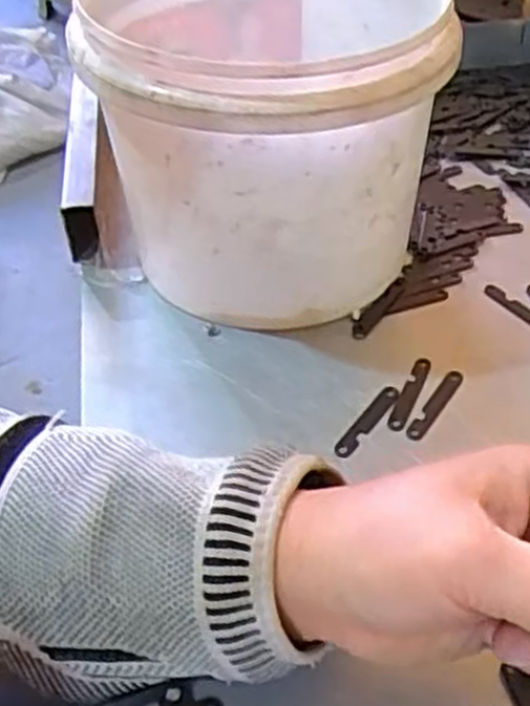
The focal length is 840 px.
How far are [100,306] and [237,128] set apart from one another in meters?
0.164

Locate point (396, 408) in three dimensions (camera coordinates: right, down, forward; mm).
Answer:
(66, 28, 421)

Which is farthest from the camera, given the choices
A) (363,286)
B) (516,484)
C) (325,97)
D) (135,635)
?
(363,286)

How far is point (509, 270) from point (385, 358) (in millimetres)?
107

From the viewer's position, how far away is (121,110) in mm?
388

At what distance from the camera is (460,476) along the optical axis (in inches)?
9.97

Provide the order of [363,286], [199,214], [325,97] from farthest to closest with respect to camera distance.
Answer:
[363,286]
[199,214]
[325,97]

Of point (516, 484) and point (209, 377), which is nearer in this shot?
point (516, 484)

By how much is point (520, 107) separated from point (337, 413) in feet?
1.114

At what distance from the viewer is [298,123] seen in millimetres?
363

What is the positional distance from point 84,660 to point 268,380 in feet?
0.598

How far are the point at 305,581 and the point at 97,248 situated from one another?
303mm

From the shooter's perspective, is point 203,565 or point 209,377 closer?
point 203,565

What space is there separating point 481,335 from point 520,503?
0.222 metres

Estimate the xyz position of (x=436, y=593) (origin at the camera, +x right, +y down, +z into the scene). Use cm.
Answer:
(4.7, 6.6, 22.9)

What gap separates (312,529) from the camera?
26.1cm

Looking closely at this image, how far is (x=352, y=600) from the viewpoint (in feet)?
0.817

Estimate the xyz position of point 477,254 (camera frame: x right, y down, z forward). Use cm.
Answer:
(12.9, -6.0, 50.6)

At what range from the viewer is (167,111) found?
36.7 cm

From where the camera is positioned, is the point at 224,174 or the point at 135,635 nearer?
the point at 135,635

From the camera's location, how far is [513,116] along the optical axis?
617 millimetres

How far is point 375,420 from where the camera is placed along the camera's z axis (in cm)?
41.6

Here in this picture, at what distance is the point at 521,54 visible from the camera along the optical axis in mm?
693
